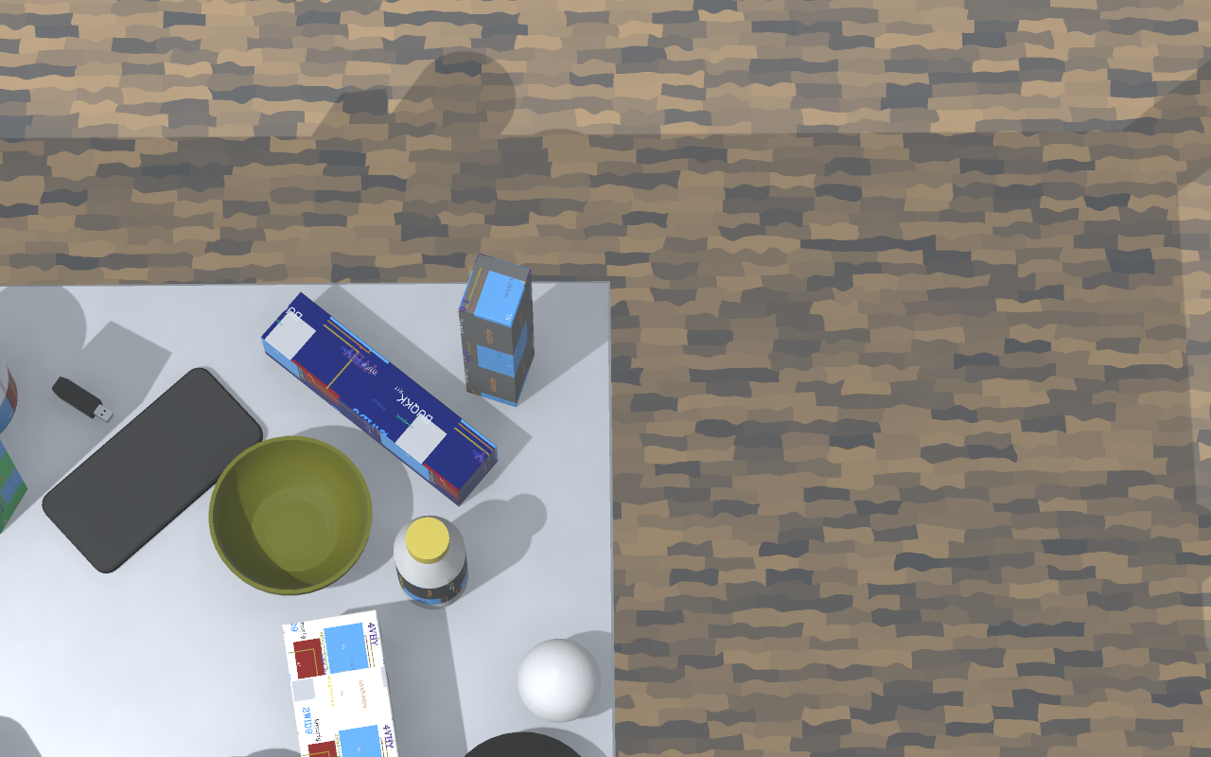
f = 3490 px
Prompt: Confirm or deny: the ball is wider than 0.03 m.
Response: Yes

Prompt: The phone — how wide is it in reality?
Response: Approx. 0.08 m

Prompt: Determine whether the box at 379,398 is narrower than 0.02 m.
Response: No

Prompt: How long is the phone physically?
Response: Approx. 0.15 m

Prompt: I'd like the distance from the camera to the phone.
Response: Approx. 2.51 m

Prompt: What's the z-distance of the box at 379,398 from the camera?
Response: Approx. 2.50 m

